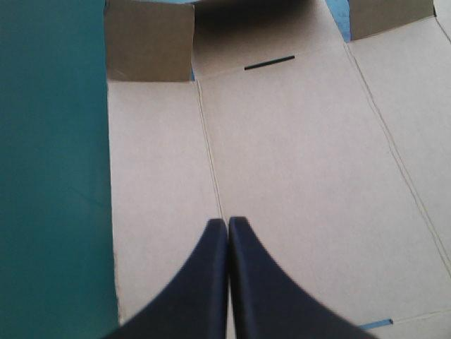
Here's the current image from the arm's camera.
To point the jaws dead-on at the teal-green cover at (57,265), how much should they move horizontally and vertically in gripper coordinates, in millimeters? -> 150 mm left, then 137 mm down
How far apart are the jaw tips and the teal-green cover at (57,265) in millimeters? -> 260 mm
